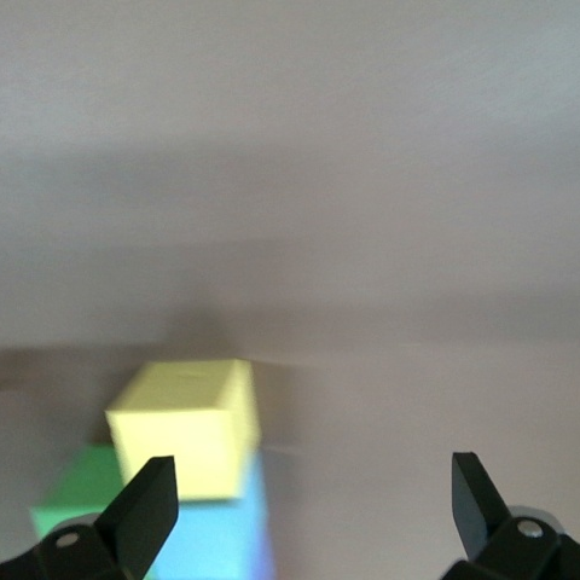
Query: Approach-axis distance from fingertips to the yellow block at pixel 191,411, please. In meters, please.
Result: Looks like 0.093 meters.
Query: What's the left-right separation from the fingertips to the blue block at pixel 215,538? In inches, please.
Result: Looks like 2.7 inches left.
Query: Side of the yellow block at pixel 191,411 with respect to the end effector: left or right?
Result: I'm going with left.
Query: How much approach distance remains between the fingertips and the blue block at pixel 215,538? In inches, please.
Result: 4.4 inches.
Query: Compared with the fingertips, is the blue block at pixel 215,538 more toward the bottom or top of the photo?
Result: The blue block at pixel 215,538 is closer to the bottom edge than the fingertips.
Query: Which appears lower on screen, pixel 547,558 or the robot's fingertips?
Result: In the photo, pixel 547,558 appears lower than the robot's fingertips.
